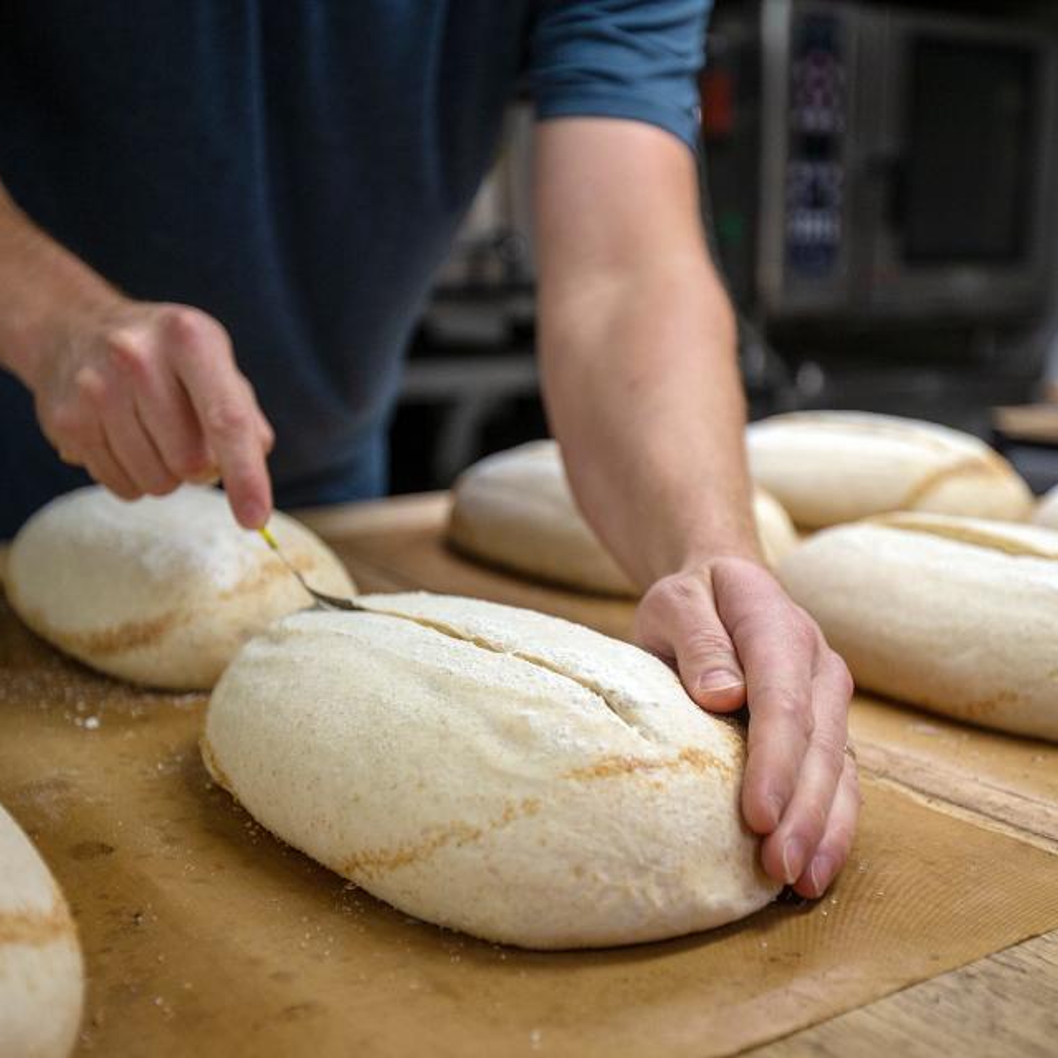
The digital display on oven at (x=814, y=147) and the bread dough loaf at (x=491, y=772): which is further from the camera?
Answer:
the digital display on oven
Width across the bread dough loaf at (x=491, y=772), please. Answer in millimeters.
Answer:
approximately 149 millimeters
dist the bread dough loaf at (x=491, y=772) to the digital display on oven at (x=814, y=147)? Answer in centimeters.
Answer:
approximately 169.4 centimeters
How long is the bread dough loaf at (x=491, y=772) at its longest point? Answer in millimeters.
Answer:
approximately 273 millimeters
